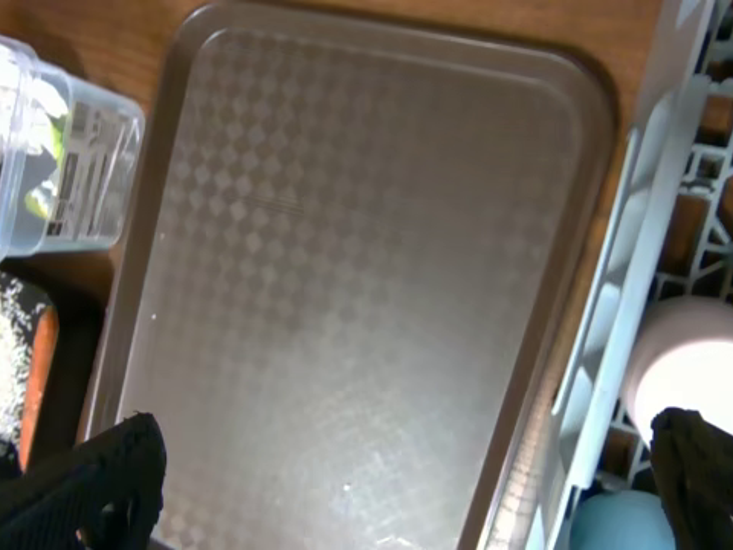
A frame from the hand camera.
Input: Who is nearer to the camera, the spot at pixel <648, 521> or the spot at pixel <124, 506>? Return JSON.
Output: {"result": "spot at pixel <124, 506>"}
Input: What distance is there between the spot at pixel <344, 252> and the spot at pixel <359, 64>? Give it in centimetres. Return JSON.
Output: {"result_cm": 11.9}
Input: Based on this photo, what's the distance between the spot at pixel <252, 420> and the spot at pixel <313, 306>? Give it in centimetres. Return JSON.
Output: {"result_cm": 9.4}
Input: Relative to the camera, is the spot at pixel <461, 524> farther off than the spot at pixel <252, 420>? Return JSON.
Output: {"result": false}
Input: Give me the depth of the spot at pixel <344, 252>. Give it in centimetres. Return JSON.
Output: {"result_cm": 32.2}
